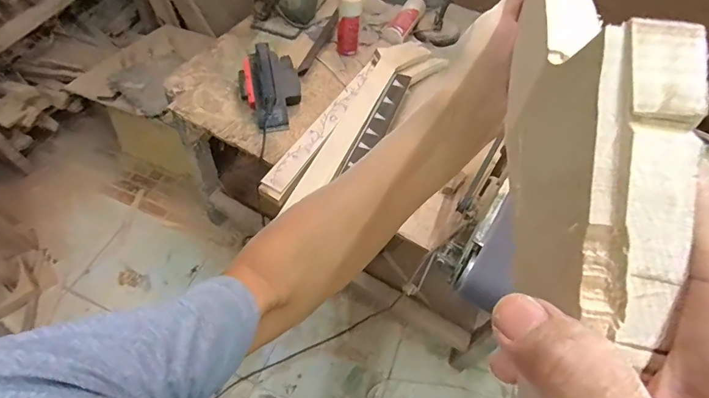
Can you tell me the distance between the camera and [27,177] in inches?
65.93

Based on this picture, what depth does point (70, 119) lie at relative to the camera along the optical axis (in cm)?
173.8

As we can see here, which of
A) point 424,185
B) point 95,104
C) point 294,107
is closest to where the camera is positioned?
point 424,185

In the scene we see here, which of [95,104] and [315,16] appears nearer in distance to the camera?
[315,16]

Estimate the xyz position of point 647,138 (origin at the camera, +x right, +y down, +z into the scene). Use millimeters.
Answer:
(86, -18, 127)

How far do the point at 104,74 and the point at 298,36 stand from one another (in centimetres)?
89.3

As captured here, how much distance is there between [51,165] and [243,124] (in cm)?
125.6

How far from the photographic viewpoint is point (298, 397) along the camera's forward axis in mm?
1324

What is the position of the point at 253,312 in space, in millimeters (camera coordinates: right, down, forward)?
(-81, 90, 318)

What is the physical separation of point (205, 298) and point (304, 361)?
1.191 meters

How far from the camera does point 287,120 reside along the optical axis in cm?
104.0

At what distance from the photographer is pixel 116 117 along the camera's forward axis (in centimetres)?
176.6

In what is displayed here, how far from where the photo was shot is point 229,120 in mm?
1046

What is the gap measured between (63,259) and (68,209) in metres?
0.307

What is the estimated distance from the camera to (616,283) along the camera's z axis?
0.128 metres

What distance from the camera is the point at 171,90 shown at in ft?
3.535

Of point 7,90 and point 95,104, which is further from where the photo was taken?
point 95,104

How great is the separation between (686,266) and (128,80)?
185.3 cm

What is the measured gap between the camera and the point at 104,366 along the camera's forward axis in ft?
0.718

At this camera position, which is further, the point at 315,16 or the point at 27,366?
the point at 315,16

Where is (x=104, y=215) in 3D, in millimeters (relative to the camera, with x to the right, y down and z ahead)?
(-1036, 68, 1617)

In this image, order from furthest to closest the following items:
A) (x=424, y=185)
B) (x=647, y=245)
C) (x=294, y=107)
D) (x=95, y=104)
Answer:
(x=95, y=104), (x=294, y=107), (x=424, y=185), (x=647, y=245)

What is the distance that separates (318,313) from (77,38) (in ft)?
5.081
